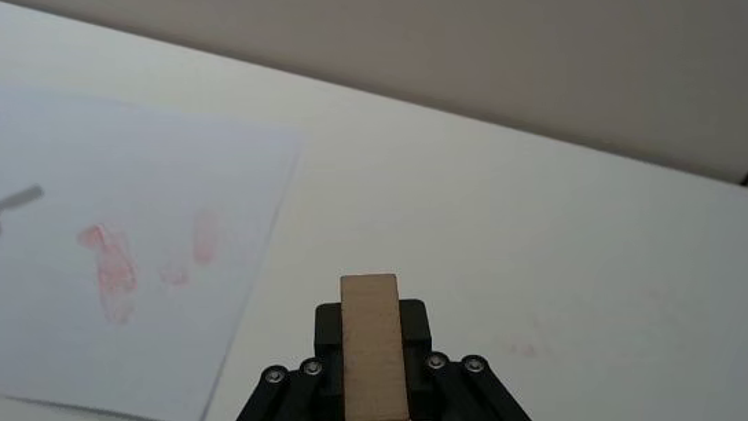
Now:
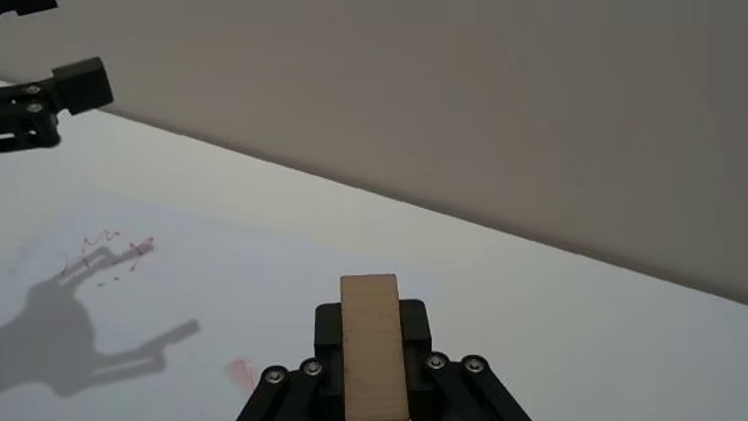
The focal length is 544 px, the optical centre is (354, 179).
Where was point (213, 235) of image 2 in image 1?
[61, 106]
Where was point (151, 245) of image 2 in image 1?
out of view
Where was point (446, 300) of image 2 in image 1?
[315, 155]
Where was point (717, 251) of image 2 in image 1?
[575, 95]
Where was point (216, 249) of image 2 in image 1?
[64, 119]
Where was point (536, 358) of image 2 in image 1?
[404, 201]
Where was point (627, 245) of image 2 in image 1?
[495, 97]
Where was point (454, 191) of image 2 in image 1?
[325, 54]
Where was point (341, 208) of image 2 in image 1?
[207, 76]
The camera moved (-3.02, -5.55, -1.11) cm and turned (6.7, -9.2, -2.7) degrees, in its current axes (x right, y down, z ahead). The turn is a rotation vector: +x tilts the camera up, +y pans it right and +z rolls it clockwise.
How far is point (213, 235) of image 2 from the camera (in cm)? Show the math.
In image 1: (61, 106)
Lens distortion: small
Corrected for the turn = (61, 106) rotated by (-6.7, 9.2, 2.7) degrees = (170, 162)
Disparity in y = 162 − 235 = -73 px
Pixels from centre = 162 − 179 = -17 px
Depth = (focal length × move down − pixels from centre × move ahead) / disparity = (544 × (-5.55) − (-17) × (-1.11)) / (-73) = (-3019.2 − 18.87) / (-73) = -3038.07 / (-73) = 41.6 cm
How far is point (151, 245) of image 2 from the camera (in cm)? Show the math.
In image 1: out of view, so can't triangulate
Estimated depth ≈ 39.8 cm
